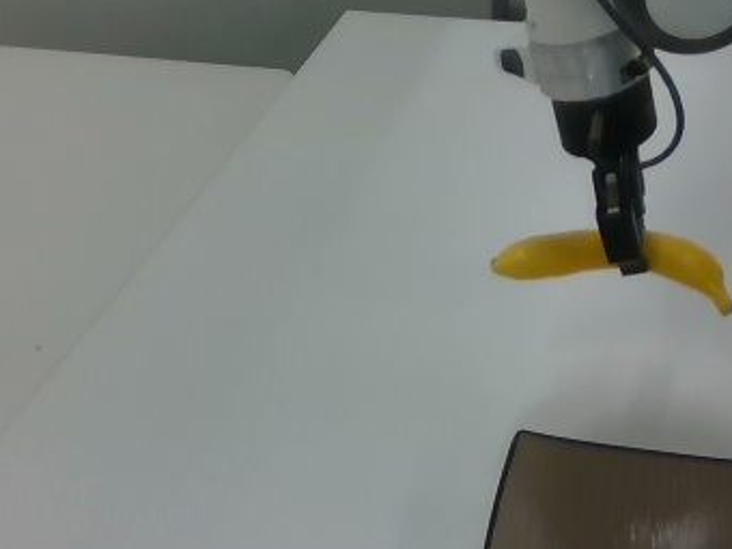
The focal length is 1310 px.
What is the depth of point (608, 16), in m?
0.944
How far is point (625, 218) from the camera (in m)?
1.012
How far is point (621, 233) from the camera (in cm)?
103.1
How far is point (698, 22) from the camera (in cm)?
83.7
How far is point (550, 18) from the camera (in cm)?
95.6
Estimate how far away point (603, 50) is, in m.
0.955
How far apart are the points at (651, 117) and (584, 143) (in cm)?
5.4
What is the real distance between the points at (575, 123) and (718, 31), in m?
0.175
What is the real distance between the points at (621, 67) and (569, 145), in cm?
8.1
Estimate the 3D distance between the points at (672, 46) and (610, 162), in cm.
15.7
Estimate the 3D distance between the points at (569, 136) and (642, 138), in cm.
5.5
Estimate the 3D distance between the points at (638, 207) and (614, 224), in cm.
4.3
